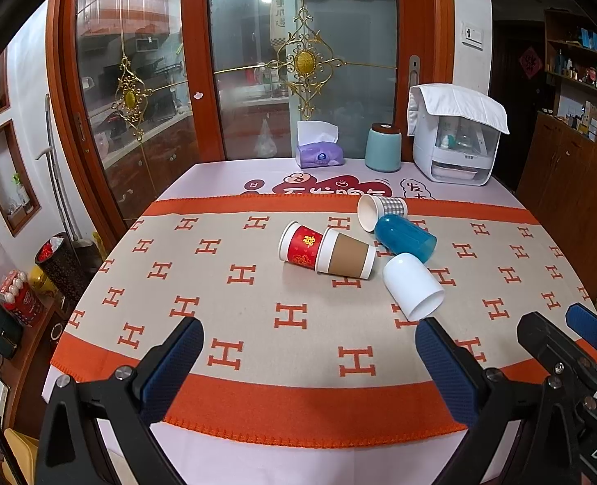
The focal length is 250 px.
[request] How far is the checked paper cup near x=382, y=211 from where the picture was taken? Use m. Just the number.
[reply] 0.451
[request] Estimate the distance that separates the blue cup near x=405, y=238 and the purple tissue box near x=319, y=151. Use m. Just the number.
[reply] 0.436
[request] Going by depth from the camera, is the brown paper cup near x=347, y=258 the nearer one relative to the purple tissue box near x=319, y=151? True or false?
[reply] true
